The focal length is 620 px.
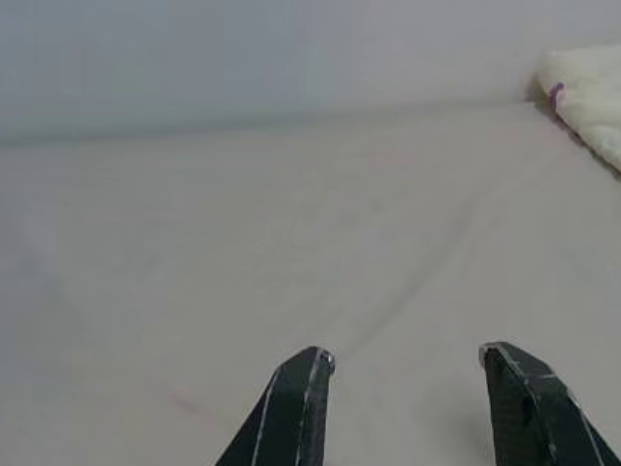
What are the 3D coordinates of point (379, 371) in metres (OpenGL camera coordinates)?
(0.061, -0.123, -0.540)

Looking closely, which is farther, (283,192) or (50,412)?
(283,192)

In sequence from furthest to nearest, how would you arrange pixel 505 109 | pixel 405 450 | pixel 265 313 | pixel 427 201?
pixel 505 109
pixel 427 201
pixel 265 313
pixel 405 450

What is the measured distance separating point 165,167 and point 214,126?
10.9cm

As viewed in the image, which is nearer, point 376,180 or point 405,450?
point 405,450

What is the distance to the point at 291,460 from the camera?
7.6cm

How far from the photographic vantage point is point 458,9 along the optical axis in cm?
87.3

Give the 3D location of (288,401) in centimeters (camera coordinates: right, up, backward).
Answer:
(-0.3, -2.4, -8.7)

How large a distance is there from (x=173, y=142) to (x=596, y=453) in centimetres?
84.2

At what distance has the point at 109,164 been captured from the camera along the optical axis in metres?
0.840

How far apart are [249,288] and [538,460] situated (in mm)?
562

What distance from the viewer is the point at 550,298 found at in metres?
0.613

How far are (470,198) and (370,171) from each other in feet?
0.447

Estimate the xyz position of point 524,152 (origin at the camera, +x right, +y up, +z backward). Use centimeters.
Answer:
(30.1, 11.4, -85.0)

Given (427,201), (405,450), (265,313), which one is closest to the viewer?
(405,450)

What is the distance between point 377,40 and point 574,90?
11.89 inches

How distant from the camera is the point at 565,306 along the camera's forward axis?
604mm

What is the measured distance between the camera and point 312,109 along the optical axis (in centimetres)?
91.1

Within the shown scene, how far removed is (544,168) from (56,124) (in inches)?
26.08

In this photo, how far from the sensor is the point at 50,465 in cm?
46.9

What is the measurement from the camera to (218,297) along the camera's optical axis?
2.035 ft

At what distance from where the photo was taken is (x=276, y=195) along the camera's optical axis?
78.0cm

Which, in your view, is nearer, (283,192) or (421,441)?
(421,441)
